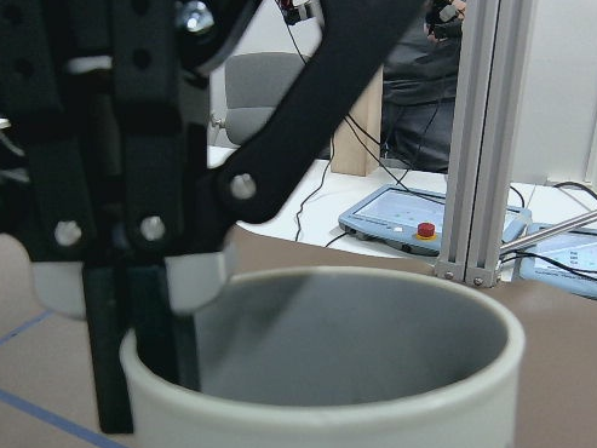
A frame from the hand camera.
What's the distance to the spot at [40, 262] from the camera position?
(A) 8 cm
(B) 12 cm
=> (B) 12 cm
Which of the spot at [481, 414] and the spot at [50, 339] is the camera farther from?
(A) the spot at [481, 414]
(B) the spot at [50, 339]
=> (B) the spot at [50, 339]
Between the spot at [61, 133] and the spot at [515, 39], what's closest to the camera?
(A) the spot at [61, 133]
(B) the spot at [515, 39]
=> (A) the spot at [61, 133]
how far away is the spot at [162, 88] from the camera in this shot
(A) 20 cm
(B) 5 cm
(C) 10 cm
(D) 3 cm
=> (C) 10 cm
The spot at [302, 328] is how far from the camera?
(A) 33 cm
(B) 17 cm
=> (B) 17 cm
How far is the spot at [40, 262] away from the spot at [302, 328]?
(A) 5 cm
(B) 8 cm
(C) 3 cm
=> (B) 8 cm
